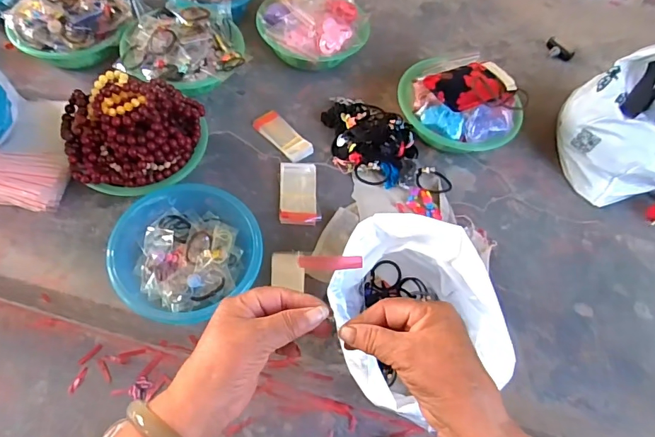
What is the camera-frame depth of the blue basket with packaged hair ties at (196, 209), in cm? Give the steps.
Edges: (105, 255), (263, 254)
Real size parallel to the image plane ≈ 25.0 cm
Size in pixels = √((263 - 105)² + (255 - 254)²) = 158 px
Focal length ≈ 430 px
Distance = focal length × real size / size in pixels = 430 × 25.0 / 158 = 68.0 cm
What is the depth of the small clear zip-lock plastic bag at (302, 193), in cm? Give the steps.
Edges: (299, 163), (299, 225)
Real size parallel to the image plane ≈ 11.2 cm
Size in pixels = 225 - 163 = 62 px
Distance = focal length × real size / size in pixels = 430 × 11.2 / 62 = 77.7 cm
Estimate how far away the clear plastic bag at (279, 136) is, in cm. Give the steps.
Edges: (260, 116), (306, 157)
Real size parallel to the image plane ≈ 12.2 cm
Size in pixels = √((306 - 260)² + (157 - 116)²) = 62 px
Distance = focal length × real size / size in pixels = 430 × 12.2 / 62 = 84.6 cm
